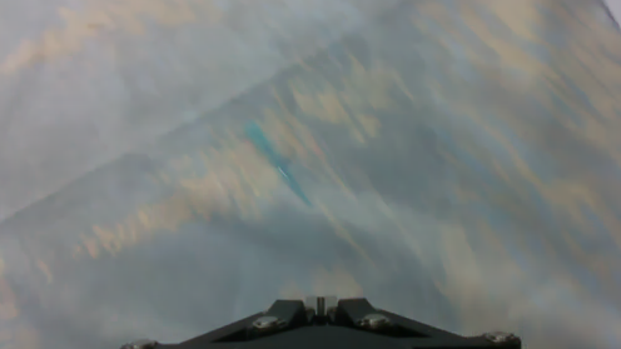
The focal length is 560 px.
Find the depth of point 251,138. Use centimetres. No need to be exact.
39 centimeters.

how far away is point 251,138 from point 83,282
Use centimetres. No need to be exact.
15 centimeters.

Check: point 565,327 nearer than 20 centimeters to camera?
No.

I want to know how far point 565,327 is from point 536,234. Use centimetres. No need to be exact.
6 centimeters.

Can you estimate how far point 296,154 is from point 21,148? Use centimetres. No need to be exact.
19 centimeters.

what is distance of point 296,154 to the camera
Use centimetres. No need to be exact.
39 centimeters.

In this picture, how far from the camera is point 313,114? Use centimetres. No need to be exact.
39 centimeters.

